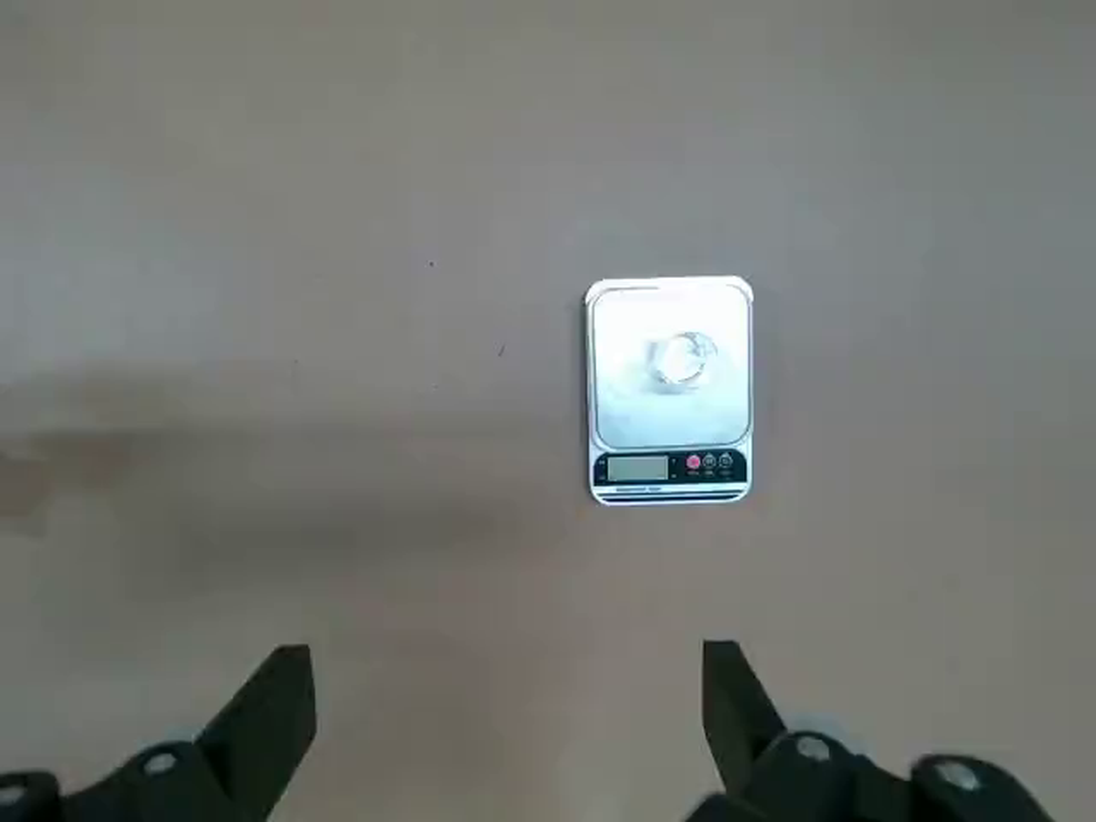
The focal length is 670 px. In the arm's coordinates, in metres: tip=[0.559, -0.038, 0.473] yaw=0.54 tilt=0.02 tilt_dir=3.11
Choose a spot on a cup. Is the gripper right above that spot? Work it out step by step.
Cup: pixel (680, 358)
Where the gripper would land: (550, 419)
Error right in the image ≈ 0.114 m
Error up in the image ≈ 0.056 m
Image right, in the arm's axes = (cos(yaw), sin(yaw)) = (cos(0.54), sin(0.54)) = (0.858, 0.514)
Image up, in the arm's axes = (-sin(yaw), cos(yaw)) = (-0.514, 0.858)
Move = error right × image right + error up × image up = 0.114 × (0.858, 0.514) + 0.056 × (-0.514, 0.858) = (0.069, 0.107) m
Goal = tip + move = (0.559, -0.038) + (0.069, 0.107) = (0.628, 0.069) m
Distance to move = √(0.069² + 0.107²) = 0.127 m
Lined up (within 0.02 m)? 0.127 ≥ 0.02, so no
